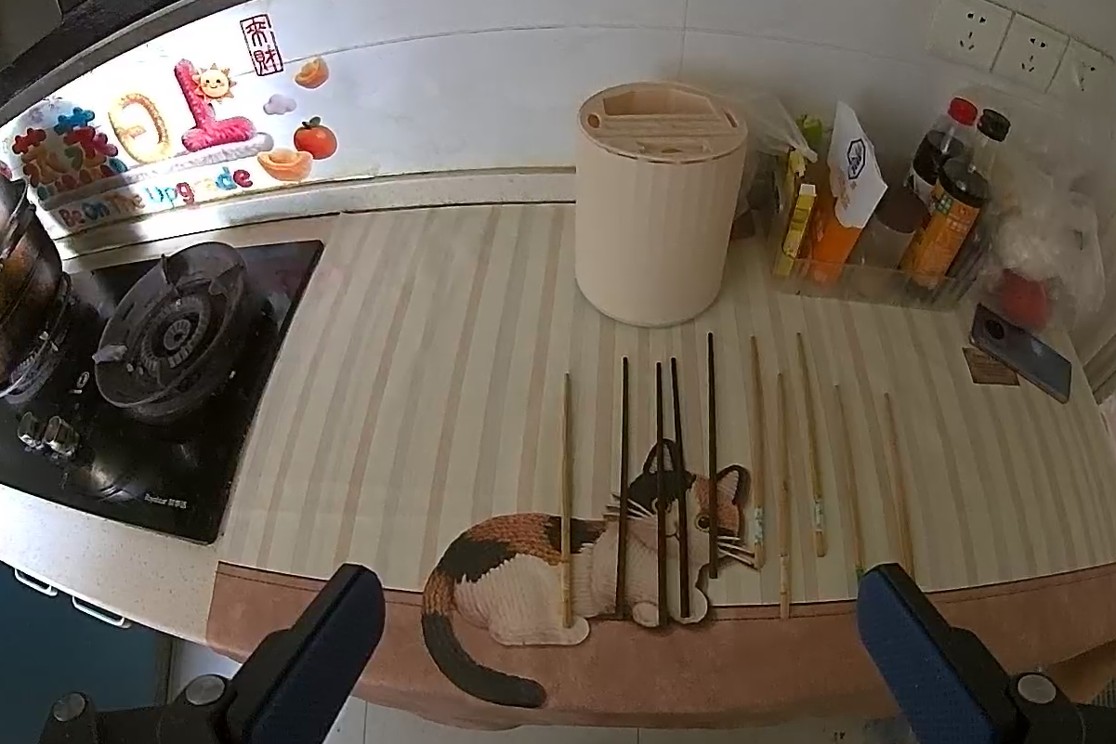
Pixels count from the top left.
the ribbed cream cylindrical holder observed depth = 41.0 centimeters
